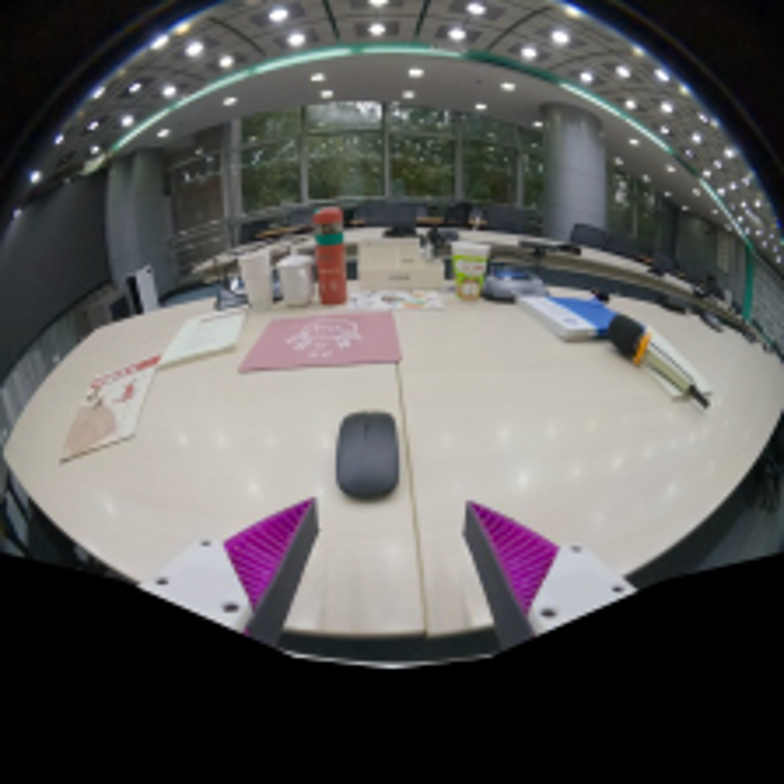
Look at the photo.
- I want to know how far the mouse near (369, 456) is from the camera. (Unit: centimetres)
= 26.8
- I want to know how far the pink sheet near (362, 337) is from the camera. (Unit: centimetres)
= 52.4
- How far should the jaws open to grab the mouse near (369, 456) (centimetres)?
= 5.4
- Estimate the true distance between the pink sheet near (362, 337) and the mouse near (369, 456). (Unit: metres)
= 0.299
